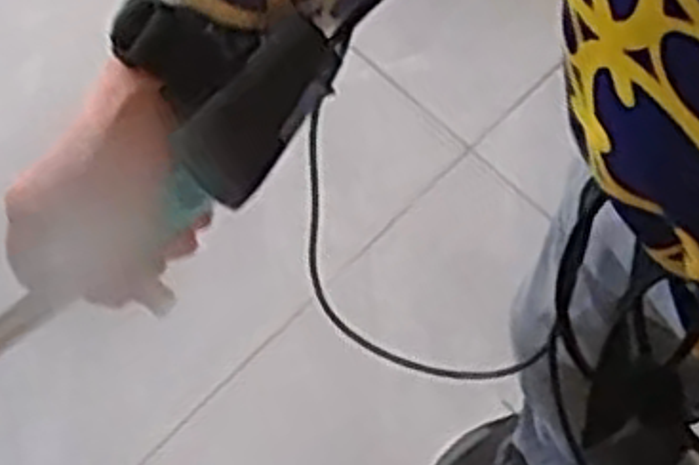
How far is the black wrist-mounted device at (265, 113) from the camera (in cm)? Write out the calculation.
Edge pixels: (330, 39), (193, 184)
Actual size: about 7.1 cm
Apparent size = sqrt((330 - 193)^2 + (184 - 39)^2) = 199 px
Focal length: about 1160 px
Depth = focal length * actual size / apparent size = 1160 * 7.1 / 199 = 41.4 cm
